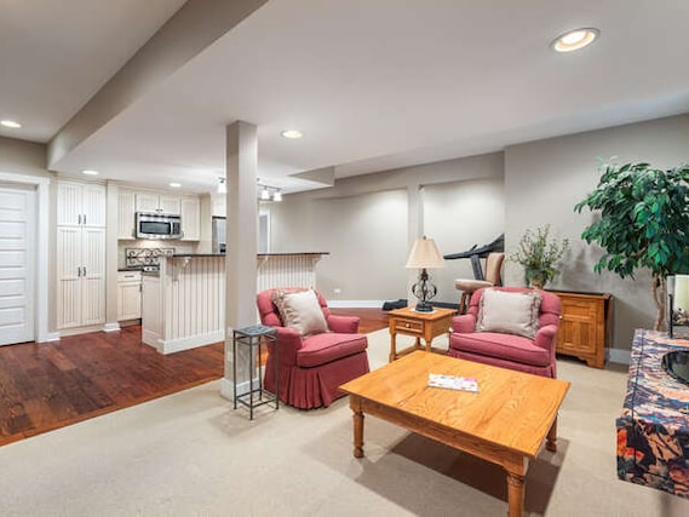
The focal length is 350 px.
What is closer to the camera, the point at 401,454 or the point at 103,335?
the point at 401,454

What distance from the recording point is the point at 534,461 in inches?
82.1

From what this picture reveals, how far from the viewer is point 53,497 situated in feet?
5.55

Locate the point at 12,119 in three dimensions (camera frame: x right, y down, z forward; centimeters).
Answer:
(-342, -143, 347)

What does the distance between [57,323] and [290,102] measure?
452 cm

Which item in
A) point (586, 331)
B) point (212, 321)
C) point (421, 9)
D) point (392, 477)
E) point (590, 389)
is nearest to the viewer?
point (421, 9)

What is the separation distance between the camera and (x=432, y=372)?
2351 mm

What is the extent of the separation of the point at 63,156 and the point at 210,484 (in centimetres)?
390

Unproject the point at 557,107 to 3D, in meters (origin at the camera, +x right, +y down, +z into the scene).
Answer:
(1.60, -1.14, 2.75)

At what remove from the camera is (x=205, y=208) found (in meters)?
6.52

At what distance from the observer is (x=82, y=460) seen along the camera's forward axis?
6.50 ft

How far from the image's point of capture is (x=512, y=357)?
2.82m

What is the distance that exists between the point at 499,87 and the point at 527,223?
2542 millimetres

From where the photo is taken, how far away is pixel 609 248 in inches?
139

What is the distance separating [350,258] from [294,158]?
3.66 meters

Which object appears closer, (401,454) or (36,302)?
(401,454)

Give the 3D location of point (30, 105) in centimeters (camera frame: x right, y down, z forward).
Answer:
(-293, -142, 316)

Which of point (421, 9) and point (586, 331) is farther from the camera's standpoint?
point (586, 331)

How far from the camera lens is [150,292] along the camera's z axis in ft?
14.4

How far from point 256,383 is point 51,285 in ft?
11.8

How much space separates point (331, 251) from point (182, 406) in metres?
5.20

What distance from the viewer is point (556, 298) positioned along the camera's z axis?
3.15 m

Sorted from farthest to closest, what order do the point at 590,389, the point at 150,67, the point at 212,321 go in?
the point at 212,321
the point at 590,389
the point at 150,67
